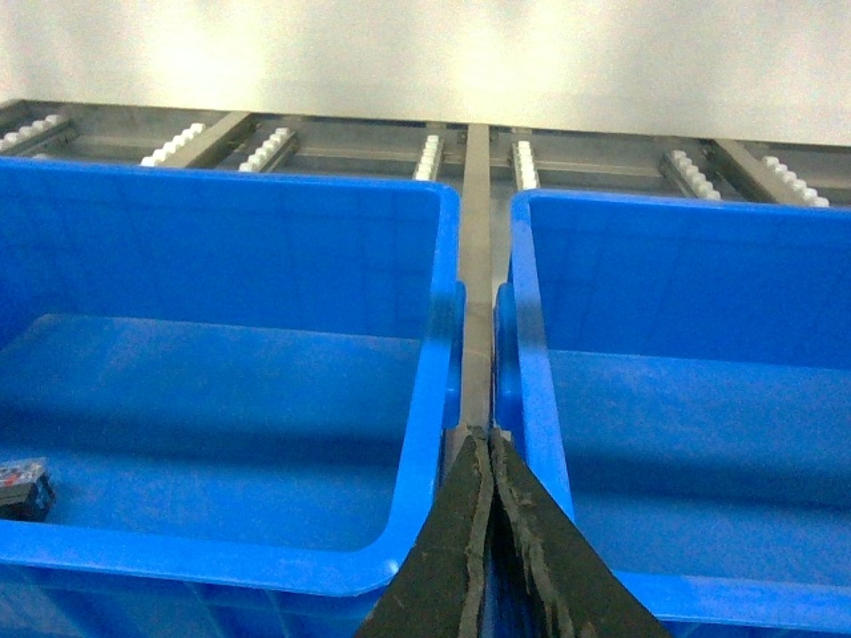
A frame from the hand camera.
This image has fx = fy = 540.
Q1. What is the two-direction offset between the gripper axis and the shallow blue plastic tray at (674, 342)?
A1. 206 millimeters right; 186 millimeters down

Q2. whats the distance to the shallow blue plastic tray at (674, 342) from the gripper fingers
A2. 448 millimeters

